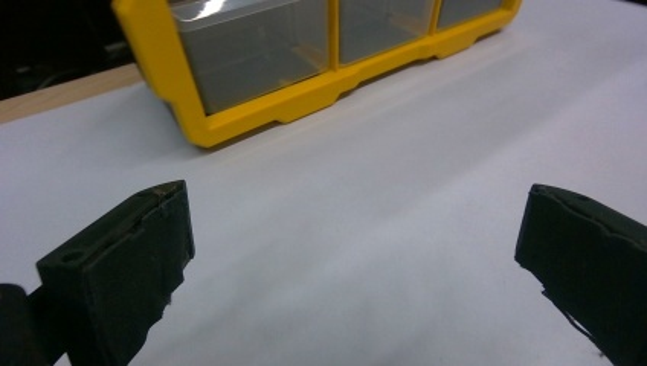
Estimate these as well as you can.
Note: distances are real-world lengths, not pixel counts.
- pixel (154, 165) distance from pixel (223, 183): 6.0 centimetres
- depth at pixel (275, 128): 27.6 centimetres
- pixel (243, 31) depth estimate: 22.2 centimetres
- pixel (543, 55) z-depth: 35.5 centimetres
